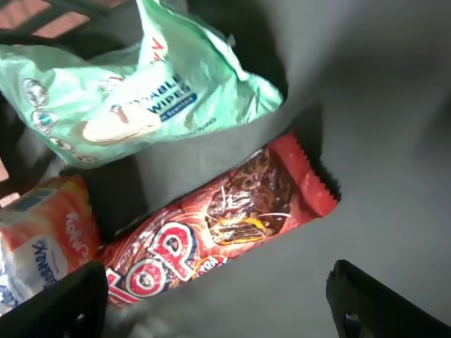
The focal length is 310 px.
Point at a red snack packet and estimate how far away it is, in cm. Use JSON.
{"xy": [269, 195], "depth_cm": 14.6}
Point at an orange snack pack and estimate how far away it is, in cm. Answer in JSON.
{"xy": [24, 245], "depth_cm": 13.7}
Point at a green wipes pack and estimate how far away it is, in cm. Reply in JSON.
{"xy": [167, 89], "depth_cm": 11.3}
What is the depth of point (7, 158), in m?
0.19
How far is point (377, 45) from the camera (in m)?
0.13
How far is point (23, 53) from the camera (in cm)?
12.9
